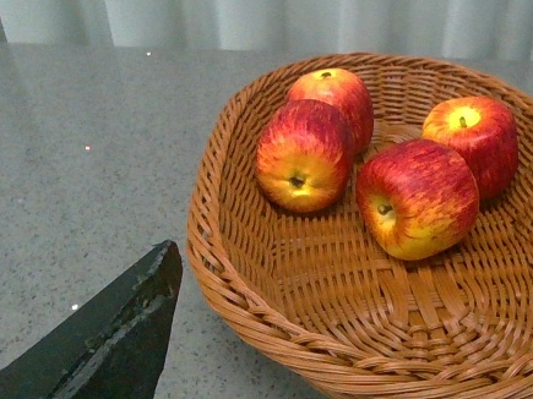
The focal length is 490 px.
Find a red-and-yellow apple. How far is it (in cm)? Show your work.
Pixel: (305, 143)
Edges: (295, 211), (314, 100)
Apparent size = √((314 - 295)² + (211 - 100)²) = 113 px
Physical size ≈ 7.5 cm
Depth = focal length × physical size / apparent size = 490 × 7.5 / 113 = 32.5 cm
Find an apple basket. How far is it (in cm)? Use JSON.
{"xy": [447, 340], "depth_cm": 24.4}
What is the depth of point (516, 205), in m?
0.33
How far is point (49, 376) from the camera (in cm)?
6.4
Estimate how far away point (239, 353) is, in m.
0.25
